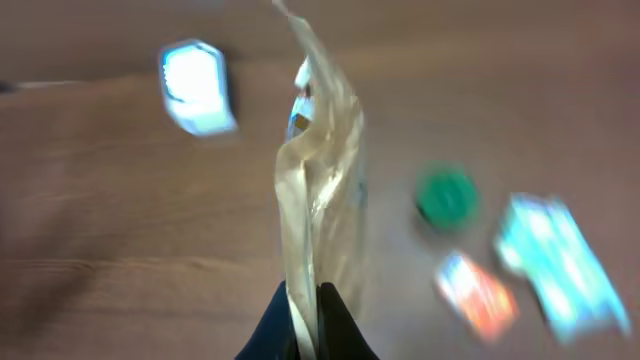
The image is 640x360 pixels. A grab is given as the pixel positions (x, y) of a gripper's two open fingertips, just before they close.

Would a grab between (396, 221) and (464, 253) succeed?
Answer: No

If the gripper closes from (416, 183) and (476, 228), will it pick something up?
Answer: Yes

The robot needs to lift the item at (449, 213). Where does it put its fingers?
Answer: [[411, 191], [479, 220]]

